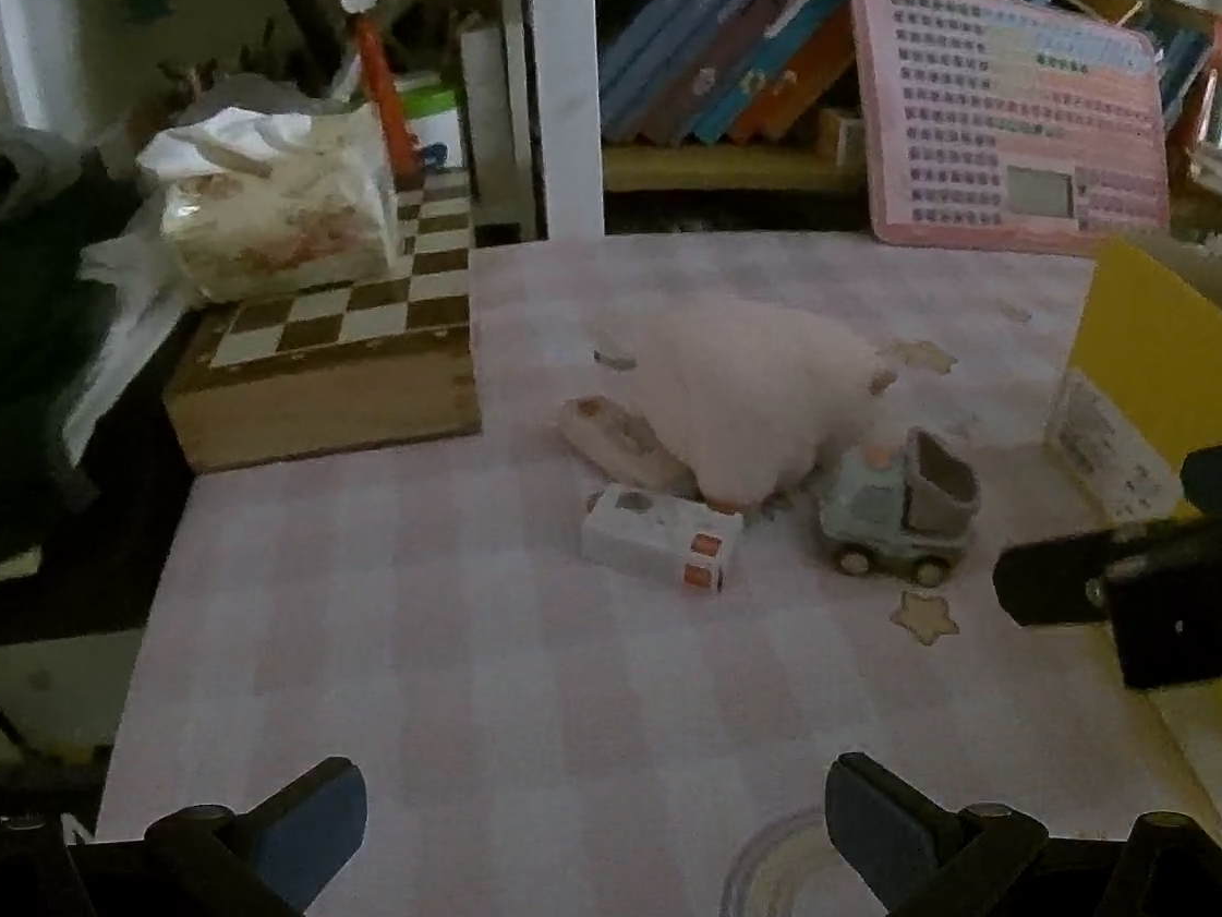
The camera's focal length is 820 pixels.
Before I do anything, I need to know how wide the small white box at pixel <640, 533> is.
A. 0.007 m
B. 0.071 m
C. 0.033 m
D. 0.015 m
C
The small white box at pixel <640, 533> — real length?
A. 0.039 m
B. 0.056 m
B
Tell me how far into the scene the pink plush toy at pixel <749, 390> sits, measured from the camera.
A. 0.298 m
B. 0.205 m
A
